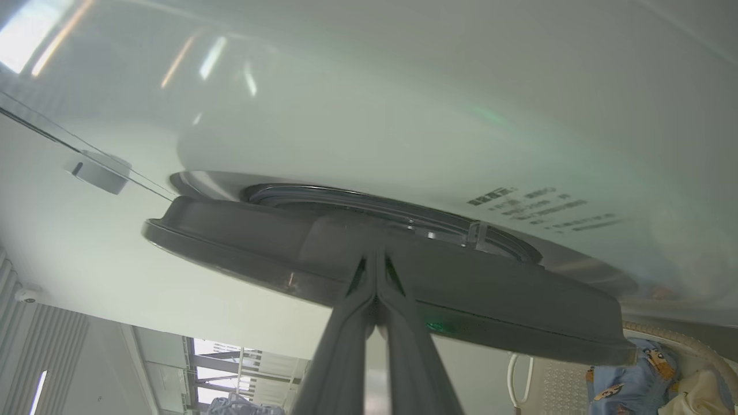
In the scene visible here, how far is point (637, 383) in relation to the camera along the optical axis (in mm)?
386

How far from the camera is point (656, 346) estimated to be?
38.2 centimetres

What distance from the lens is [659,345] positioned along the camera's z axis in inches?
14.67

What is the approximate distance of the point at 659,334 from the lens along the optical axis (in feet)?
1.064
